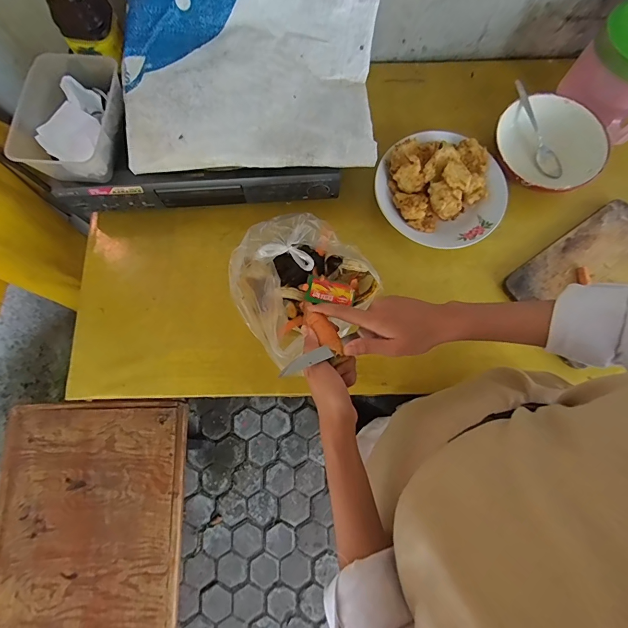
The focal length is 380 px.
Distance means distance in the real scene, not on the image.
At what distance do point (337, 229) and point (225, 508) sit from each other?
1.036 m

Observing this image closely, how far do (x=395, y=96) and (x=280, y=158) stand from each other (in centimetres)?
32.3

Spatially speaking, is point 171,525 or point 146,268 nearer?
point 146,268

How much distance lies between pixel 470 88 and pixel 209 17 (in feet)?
1.546

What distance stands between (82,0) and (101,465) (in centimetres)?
79.6

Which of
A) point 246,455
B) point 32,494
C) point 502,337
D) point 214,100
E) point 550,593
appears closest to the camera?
point 550,593

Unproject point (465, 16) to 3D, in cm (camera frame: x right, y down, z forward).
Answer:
(25.3, -50.0, 61.3)

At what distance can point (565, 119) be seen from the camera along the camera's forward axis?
61.8 cm

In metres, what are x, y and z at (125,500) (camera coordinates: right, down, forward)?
(-0.382, 0.375, 0.784)

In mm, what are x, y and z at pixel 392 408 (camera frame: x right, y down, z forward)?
(139, 165, 695)

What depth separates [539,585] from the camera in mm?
200

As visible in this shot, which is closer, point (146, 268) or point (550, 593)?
point (550, 593)

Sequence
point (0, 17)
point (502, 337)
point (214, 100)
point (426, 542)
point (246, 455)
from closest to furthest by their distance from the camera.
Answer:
point (426, 542)
point (502, 337)
point (214, 100)
point (0, 17)
point (246, 455)

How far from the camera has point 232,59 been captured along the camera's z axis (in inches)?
19.89

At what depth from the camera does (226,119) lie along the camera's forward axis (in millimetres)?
500

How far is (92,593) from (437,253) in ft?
2.958

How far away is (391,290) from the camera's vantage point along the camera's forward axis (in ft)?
2.074

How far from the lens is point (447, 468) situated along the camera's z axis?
0.311m

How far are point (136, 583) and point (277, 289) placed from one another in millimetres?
663

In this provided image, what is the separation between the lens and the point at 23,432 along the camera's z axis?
785mm

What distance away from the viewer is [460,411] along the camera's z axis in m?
0.417

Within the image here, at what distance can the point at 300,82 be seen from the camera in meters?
0.531

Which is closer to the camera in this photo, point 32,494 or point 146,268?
point 146,268
